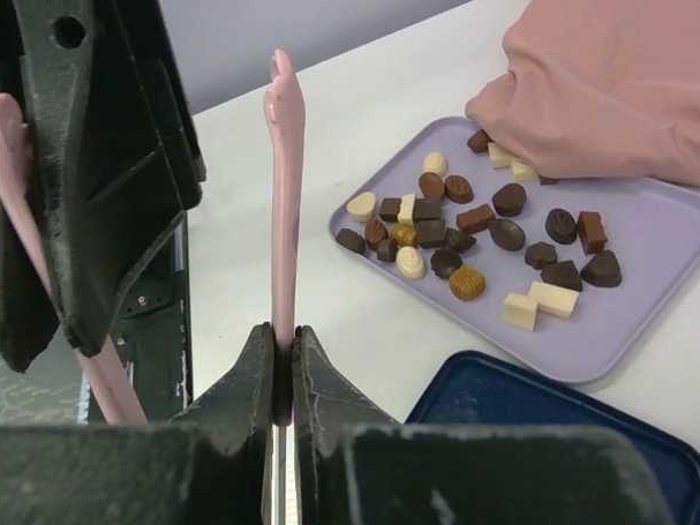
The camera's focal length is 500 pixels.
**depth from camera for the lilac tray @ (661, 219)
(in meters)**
About 0.436 meters

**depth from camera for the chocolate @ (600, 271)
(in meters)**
About 0.413 meters

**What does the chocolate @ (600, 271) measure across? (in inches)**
About 1.1 inches

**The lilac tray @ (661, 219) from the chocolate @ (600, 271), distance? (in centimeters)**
About 8.6 centimeters

